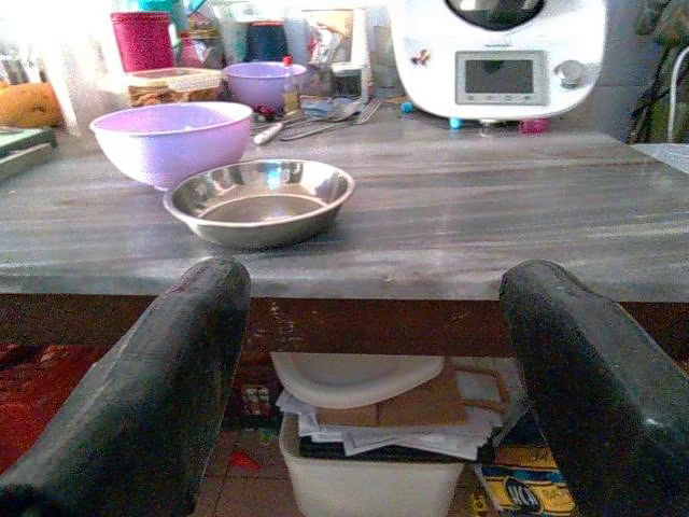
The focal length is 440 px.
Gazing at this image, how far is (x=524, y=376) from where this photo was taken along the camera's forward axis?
92 mm

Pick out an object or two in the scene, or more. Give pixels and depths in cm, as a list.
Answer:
- yellow packet [519, 490]: 76.5 cm
- white kitchen machine [497, 56]: 61.2 cm

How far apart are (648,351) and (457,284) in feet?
0.695

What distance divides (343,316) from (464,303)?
80 millimetres

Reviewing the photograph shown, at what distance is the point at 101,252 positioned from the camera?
0.314 m

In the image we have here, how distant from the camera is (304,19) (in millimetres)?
816

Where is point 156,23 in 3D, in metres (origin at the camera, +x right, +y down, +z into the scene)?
(-0.314, -0.382, 0.731)

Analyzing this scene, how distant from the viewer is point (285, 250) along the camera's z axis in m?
0.309

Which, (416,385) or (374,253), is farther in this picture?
(416,385)

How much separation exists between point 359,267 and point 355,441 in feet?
1.703

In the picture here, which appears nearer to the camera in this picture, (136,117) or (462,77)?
(136,117)

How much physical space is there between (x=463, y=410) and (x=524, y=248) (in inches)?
20.47

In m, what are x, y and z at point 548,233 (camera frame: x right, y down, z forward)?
(0.152, -0.013, 0.321)

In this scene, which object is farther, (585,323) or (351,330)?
(351,330)

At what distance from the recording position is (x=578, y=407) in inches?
2.76

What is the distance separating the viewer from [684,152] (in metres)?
0.523

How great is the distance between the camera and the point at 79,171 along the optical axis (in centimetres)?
48.3

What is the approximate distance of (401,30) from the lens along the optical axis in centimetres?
63.8
